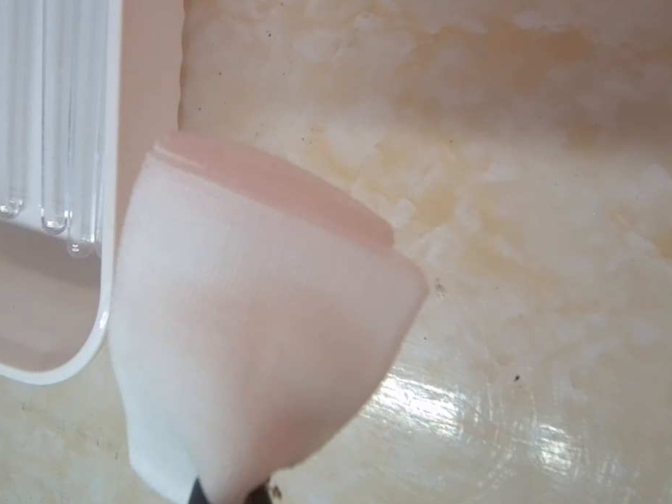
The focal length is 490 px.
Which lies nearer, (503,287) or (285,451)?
(285,451)

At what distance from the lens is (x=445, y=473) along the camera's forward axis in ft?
0.736

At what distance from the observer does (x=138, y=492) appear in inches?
10.46

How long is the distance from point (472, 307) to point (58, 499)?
10.48 inches

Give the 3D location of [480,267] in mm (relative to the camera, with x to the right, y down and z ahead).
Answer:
(51, 5, 204)

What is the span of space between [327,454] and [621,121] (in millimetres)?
166

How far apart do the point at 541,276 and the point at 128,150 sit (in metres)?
0.155

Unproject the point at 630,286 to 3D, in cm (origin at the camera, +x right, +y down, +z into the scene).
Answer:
(9.5, 1.0, 19.6)

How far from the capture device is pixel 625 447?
20.8 centimetres

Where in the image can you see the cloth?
(248, 315)

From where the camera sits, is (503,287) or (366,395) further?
(503,287)

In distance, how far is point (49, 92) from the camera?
223 millimetres

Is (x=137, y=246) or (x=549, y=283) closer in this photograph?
(x=137, y=246)

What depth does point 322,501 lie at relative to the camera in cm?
24.0

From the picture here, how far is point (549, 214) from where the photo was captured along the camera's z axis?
0.196 metres

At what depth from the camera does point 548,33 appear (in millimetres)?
184

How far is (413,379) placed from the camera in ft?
0.717

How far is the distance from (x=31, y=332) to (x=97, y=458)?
0.098 m
